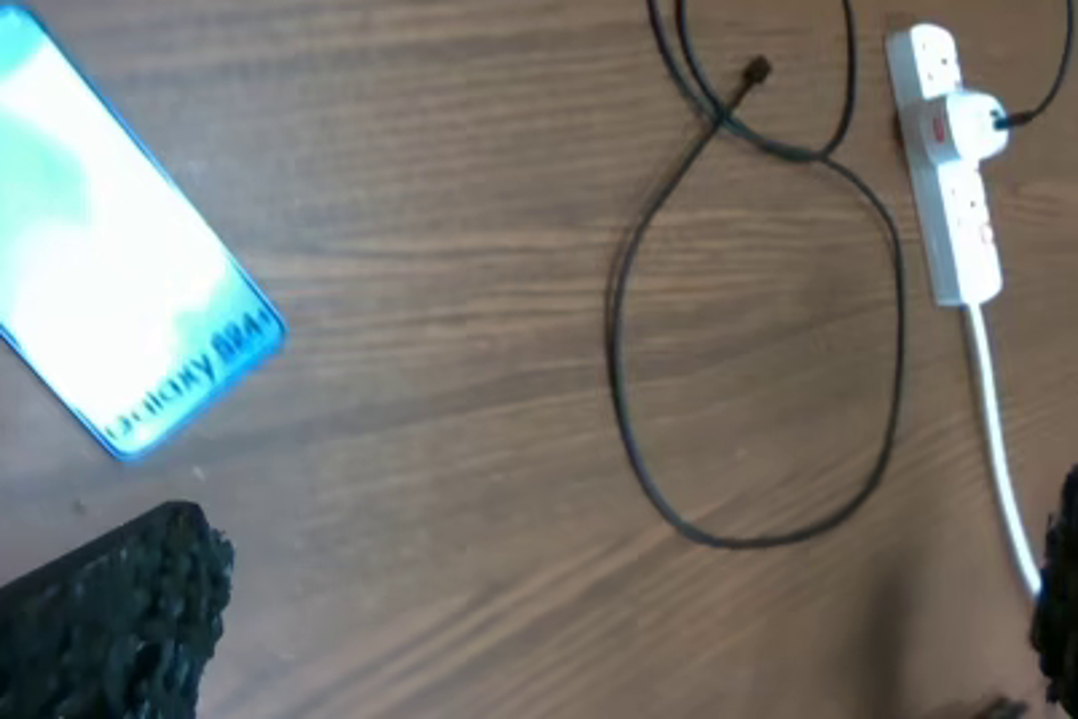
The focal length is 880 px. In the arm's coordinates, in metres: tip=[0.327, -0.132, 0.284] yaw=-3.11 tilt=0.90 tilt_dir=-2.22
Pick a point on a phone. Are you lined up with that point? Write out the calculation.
Phone: at (49, 224)
Going straight down, the gripper lands at: (144, 445)
Offset right in the picture ≈ -0.039 m
Offset up in the picture ≈ 0.078 m
Picture right, in the arm's axes = (cos(yaw), sin(yaw)) = (cos(-3.11), sin(-3.11)) = (-1.000, -0.032)
Picture up, in the arm's axes = (-sin(yaw), cos(yaw)) = (0.032, -1.000)
Move = offset right × picture right + offset up × picture up = -0.039 × (-1.000, -0.032) + 0.078 × (0.032, -1.000) = (0.041, -0.077) m
New position = tip + move = (0.327, -0.132) + (0.041, -0.077) = (0.368, -0.209) m
Length of the move = √(0.041² + (-0.077)²) = 0.087 m
Lined up (within 0.02 m)? 0.087 ≥ 0.02, so no
